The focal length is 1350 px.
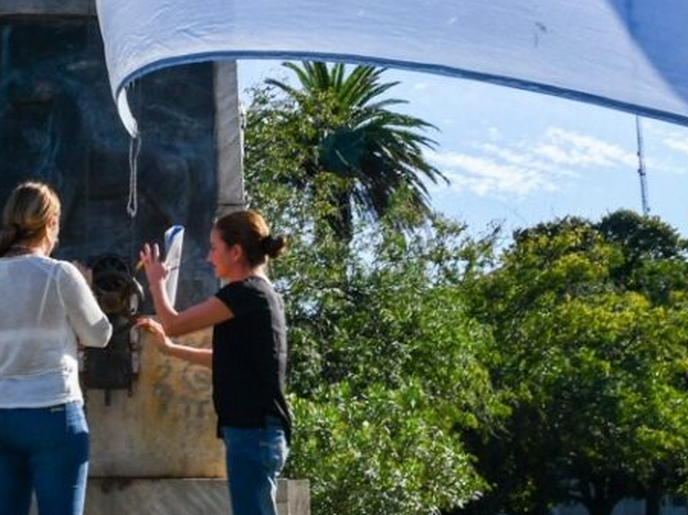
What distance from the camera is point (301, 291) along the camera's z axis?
26.5m

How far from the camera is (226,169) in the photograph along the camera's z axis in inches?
280

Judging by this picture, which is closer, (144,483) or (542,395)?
(144,483)

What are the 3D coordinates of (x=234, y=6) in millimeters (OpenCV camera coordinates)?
(-401, -921, 4911)

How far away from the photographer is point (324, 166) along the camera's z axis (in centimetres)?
3694

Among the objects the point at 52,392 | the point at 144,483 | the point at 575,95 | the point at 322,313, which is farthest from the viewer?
the point at 322,313

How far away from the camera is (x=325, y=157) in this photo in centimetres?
3587

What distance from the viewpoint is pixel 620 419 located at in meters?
40.3

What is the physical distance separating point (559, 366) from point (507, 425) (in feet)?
7.67

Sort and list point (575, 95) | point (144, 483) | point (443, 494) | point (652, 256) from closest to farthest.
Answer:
point (575, 95)
point (144, 483)
point (443, 494)
point (652, 256)

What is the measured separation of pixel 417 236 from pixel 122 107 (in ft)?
86.5

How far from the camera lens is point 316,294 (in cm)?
2656

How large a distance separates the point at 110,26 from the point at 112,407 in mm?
2027

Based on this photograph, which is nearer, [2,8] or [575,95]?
[575,95]

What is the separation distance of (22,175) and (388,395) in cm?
1331

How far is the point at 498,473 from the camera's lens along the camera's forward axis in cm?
4249

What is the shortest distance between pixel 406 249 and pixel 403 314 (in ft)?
7.66

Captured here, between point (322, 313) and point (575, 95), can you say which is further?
point (322, 313)

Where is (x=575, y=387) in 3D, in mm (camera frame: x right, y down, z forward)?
(6698, 3791, 40566)

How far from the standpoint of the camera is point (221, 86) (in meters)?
7.23

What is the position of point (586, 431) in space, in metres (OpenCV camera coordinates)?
(6.98, 5.07, 40.51)

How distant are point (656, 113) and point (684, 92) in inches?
4.2

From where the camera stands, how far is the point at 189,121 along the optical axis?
7138mm
